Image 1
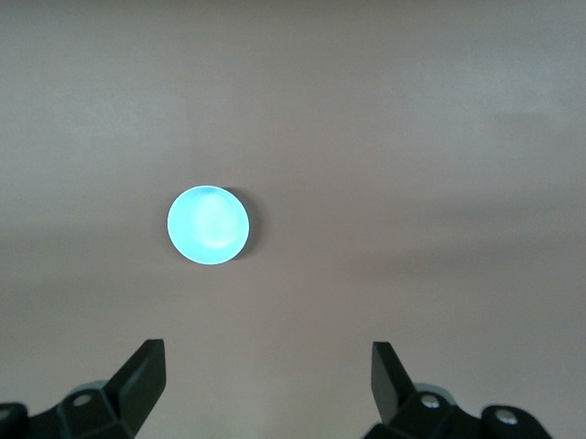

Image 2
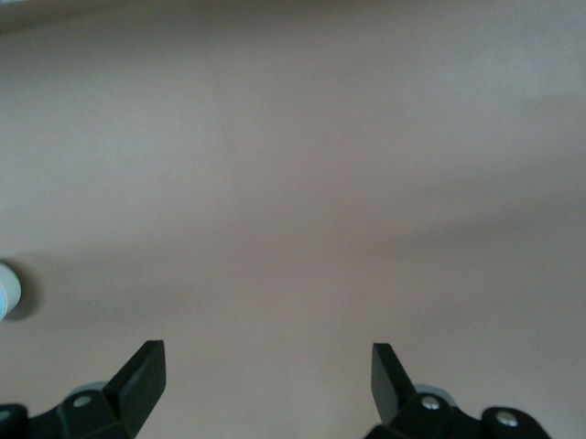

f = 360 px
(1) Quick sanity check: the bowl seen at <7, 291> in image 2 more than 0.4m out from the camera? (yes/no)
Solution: Yes
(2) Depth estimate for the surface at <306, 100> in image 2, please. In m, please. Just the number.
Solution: 0.552
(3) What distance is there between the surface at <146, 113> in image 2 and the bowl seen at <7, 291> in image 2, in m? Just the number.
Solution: 0.389
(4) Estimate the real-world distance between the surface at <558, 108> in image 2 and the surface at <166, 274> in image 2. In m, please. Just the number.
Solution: 0.683
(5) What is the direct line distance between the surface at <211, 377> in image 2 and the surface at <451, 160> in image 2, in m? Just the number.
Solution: 0.566
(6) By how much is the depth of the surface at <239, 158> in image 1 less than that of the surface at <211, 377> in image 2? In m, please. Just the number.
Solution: 0.110
